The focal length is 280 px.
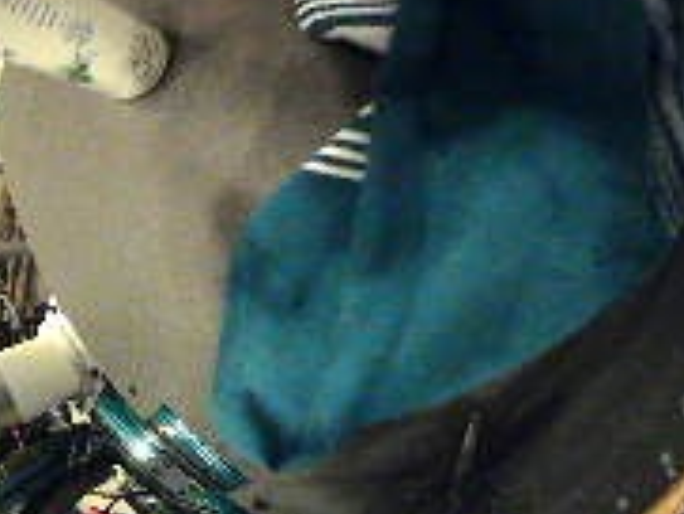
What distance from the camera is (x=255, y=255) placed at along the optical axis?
0.135 meters

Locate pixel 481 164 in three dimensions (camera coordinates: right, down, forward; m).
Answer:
(0.061, -0.038, 0.111)

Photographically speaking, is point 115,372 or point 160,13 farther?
point 115,372

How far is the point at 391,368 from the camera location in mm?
136

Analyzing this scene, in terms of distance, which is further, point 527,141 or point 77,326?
point 77,326

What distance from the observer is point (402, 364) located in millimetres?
136

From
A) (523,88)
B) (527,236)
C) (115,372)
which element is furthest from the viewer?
(115,372)

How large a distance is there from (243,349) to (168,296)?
0.064m

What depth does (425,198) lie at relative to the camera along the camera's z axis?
11.9 cm

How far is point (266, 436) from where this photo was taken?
0.501ft

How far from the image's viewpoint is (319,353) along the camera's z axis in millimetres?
137

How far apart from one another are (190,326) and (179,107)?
0.448 feet

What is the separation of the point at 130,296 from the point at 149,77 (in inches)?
5.83

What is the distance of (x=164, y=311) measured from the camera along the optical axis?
0.165 meters

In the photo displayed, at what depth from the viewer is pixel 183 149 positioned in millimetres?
141

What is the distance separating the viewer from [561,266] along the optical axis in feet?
0.377

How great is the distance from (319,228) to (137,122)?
144 mm

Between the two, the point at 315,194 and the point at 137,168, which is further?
the point at 137,168

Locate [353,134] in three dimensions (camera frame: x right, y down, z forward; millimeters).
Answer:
(5, -50, 110)

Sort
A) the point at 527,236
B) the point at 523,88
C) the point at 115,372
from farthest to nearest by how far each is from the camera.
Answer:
the point at 115,372 > the point at 527,236 > the point at 523,88

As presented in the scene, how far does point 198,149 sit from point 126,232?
8.2 cm

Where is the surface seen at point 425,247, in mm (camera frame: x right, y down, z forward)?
(37, -4, 125)

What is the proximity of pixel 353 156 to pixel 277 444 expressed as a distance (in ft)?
0.540
